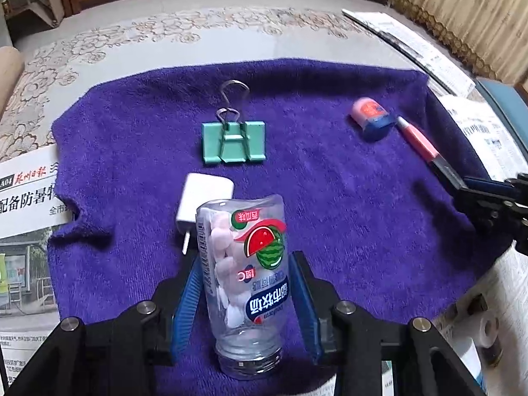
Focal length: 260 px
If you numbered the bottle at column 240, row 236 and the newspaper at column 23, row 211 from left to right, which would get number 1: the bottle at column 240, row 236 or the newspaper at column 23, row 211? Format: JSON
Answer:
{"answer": "the newspaper"}
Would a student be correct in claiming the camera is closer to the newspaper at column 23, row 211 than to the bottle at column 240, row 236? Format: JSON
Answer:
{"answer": "no"}
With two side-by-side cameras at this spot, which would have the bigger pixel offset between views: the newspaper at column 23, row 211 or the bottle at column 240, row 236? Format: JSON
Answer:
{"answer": "the bottle"}
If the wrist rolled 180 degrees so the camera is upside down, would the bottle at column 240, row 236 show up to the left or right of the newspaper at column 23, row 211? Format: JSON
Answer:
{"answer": "left"}
